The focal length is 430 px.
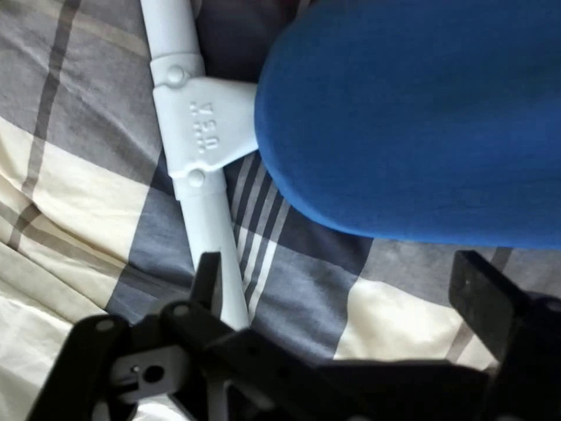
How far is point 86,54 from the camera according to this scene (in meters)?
0.264

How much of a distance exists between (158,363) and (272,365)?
4.1 centimetres

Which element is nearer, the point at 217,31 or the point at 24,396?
the point at 217,31

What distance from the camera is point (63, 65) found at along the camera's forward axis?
26.6 centimetres

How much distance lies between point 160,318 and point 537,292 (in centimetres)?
29.3

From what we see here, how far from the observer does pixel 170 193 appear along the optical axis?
0.276 meters

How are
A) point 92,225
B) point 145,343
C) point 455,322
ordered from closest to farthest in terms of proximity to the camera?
1. point 145,343
2. point 92,225
3. point 455,322

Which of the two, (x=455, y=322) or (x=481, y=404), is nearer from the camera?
(x=481, y=404)

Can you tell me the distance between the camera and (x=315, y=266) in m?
0.296

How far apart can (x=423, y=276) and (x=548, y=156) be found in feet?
0.356

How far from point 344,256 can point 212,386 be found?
0.208 metres

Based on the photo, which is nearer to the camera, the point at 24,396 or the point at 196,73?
the point at 196,73

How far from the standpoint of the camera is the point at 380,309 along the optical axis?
0.312 metres

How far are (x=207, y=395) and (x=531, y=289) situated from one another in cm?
28.8

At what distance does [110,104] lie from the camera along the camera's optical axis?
266 millimetres

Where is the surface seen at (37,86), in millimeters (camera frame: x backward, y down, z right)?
(-270, -80, -157)

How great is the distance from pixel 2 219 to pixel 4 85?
91 mm

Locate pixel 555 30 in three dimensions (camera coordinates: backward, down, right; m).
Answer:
(-0.232, -0.094, 0.143)

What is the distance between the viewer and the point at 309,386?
0.259 feet

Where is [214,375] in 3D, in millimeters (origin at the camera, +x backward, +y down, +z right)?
(-93, 36, -15)

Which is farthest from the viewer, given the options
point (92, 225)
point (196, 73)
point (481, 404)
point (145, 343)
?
point (92, 225)

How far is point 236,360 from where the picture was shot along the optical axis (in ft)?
0.286

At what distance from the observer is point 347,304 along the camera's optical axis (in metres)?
0.305
